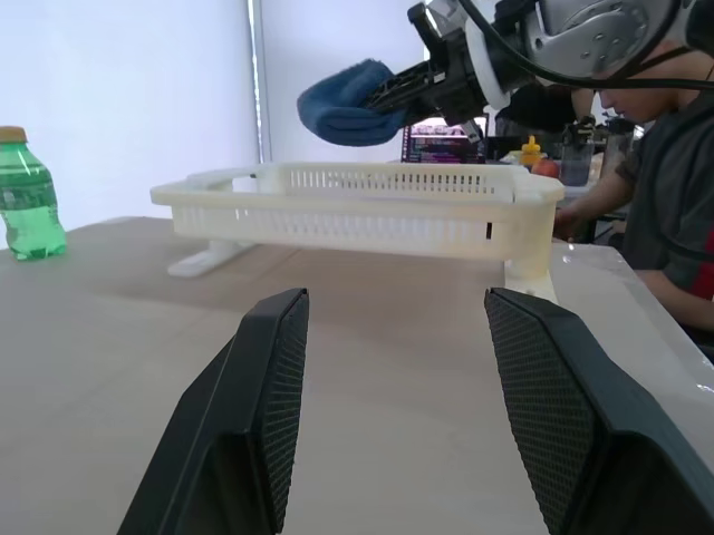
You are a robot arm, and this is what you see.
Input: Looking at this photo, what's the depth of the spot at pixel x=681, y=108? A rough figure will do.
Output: 0.84 m
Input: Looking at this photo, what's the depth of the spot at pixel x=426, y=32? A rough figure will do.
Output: 0.31 m
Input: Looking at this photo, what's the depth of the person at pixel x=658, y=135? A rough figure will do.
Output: 0.86 m
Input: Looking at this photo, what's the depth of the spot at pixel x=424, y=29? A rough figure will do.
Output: 0.31 m
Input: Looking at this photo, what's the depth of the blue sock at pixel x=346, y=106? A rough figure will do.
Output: 0.36 m
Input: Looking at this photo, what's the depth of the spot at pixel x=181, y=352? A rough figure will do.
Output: 0.33 m
